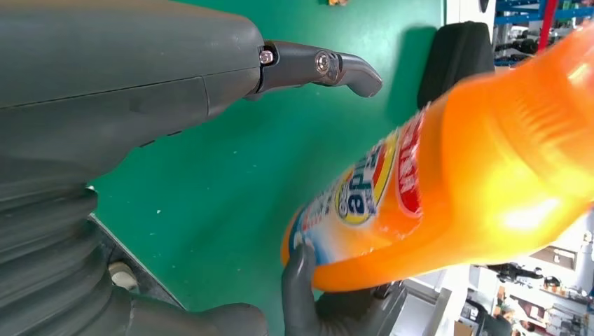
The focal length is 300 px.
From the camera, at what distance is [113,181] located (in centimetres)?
20.5

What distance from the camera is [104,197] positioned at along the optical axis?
201 millimetres

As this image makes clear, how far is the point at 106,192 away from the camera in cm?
20.2
